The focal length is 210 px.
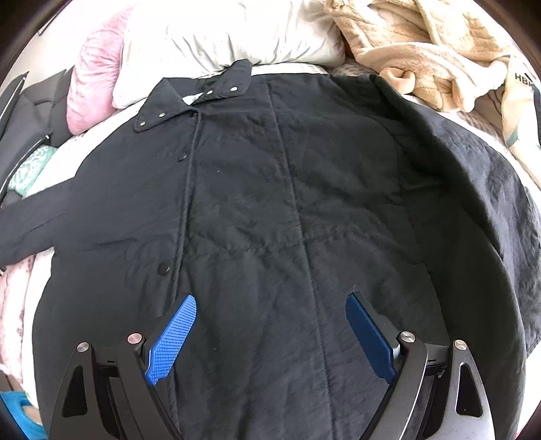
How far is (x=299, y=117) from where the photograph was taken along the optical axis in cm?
23.9

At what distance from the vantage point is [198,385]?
115 millimetres

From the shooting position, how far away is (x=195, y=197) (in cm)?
20.3

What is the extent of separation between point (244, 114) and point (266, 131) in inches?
2.16

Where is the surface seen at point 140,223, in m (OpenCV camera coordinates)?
(-0.144, -0.015, 0.198)

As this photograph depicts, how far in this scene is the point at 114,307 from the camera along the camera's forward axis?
153 mm

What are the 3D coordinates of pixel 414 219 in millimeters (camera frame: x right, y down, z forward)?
(130, -17, 160)

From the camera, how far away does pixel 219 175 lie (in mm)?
214

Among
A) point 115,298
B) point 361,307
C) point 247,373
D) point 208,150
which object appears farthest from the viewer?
point 208,150

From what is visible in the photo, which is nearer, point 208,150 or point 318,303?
point 318,303

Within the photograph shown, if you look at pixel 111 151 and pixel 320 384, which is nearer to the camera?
pixel 320 384

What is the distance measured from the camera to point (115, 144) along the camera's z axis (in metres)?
0.273

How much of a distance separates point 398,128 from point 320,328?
23.5 cm

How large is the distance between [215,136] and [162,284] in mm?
195

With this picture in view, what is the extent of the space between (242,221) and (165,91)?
1.190 ft

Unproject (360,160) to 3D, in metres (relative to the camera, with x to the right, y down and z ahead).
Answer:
(0.095, -0.082, 0.200)

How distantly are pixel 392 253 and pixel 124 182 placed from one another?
334 mm

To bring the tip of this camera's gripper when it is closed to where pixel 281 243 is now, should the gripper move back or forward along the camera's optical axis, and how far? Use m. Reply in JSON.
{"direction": "forward", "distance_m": 0.036}

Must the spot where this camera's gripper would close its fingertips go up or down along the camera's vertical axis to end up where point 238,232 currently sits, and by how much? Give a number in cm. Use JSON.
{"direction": "up", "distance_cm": 4.0}

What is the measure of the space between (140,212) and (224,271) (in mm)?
135

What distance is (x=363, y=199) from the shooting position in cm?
17.9

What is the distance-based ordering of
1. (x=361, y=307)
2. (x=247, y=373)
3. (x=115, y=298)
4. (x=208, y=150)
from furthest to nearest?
(x=208, y=150) → (x=115, y=298) → (x=247, y=373) → (x=361, y=307)

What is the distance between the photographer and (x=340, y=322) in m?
0.129

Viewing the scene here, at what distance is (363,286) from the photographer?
139mm

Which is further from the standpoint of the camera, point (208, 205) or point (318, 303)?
point (208, 205)

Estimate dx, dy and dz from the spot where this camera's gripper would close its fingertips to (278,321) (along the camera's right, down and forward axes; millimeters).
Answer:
(3, 20, 6)

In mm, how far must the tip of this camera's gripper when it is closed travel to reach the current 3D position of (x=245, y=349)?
43
